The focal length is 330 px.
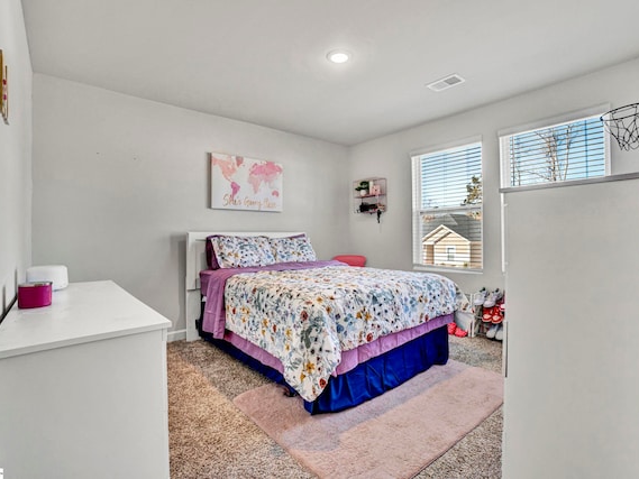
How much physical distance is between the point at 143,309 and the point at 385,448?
51.8 inches

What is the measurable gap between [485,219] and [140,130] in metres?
3.67

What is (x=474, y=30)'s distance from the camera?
2.22 m

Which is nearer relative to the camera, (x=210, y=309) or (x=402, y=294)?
(x=402, y=294)

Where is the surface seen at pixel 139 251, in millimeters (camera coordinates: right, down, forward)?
(-1754, 121, 3312)

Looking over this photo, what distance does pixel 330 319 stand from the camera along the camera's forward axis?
6.33 ft

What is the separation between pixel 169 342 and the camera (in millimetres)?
3386

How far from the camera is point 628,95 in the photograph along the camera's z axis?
103 inches

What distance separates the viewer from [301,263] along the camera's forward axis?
3716 mm

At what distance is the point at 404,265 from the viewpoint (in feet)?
14.1

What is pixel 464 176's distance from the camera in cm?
377

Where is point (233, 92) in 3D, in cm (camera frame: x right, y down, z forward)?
(-83, -142, 322)

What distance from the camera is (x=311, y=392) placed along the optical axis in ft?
5.90

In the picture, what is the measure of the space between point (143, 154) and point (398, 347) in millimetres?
2985

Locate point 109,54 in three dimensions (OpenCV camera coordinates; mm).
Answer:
(-1589, -1407, 2574)

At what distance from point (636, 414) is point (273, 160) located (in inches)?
157

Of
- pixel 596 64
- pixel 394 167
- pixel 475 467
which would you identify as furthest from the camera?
pixel 394 167

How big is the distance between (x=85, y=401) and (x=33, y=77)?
3.10 m

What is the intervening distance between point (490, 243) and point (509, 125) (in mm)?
1230

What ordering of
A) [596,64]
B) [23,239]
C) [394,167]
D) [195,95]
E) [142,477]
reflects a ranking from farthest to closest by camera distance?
[394,167], [195,95], [596,64], [23,239], [142,477]

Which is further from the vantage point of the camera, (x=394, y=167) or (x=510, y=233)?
(x=394, y=167)

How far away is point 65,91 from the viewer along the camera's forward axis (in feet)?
9.74

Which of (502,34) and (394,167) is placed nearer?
(502,34)
